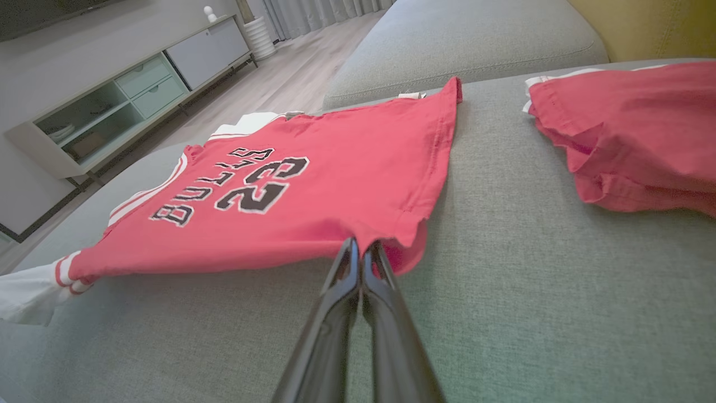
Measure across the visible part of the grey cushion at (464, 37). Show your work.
True span ≈ 48.6 cm
Edge pixels: (349, 57), (583, 18)
Apparent span = √((583 − 349)² + (57 − 18)²) = 237 px
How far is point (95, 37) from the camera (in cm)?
180.3
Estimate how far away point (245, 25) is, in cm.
269.5
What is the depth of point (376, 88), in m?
0.556
